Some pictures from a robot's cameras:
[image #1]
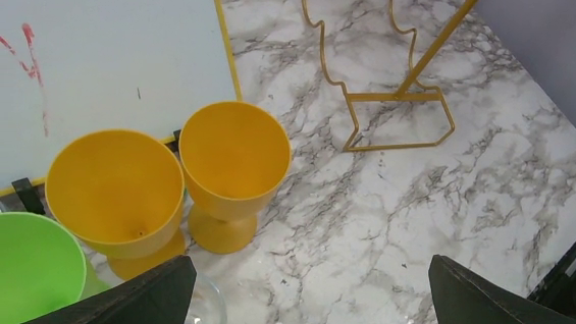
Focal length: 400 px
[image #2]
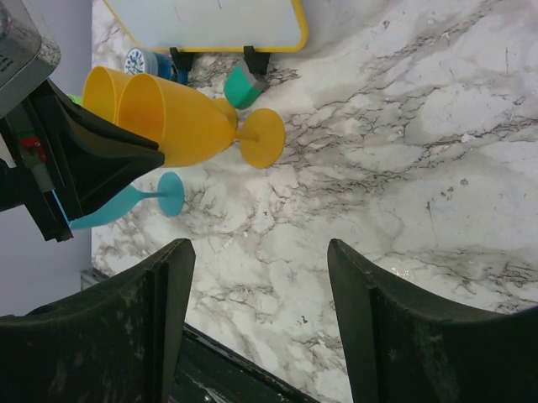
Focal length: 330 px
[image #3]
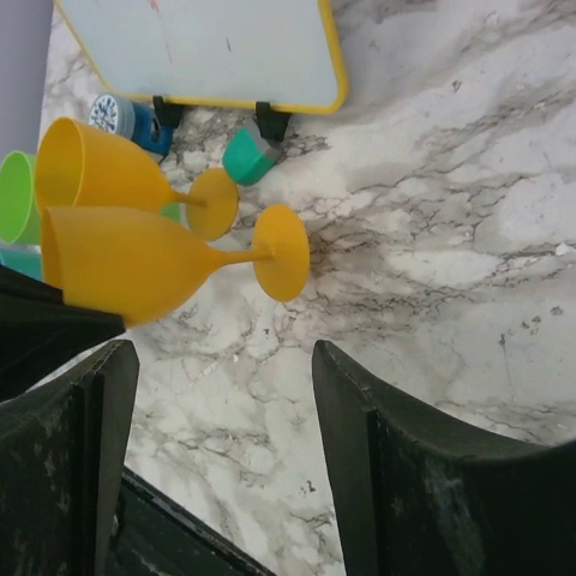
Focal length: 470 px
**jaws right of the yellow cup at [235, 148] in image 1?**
yes

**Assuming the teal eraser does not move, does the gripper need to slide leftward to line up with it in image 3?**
no

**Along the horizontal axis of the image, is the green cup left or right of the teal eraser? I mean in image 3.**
left

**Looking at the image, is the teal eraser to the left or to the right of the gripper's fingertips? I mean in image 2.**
left

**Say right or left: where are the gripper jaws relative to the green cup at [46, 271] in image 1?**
right

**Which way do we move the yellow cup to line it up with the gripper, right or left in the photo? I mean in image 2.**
right

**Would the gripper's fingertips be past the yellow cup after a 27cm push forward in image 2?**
yes

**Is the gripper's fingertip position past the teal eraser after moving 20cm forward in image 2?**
no

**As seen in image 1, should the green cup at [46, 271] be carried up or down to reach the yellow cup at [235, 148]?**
up

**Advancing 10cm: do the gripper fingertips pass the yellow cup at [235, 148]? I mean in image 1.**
no

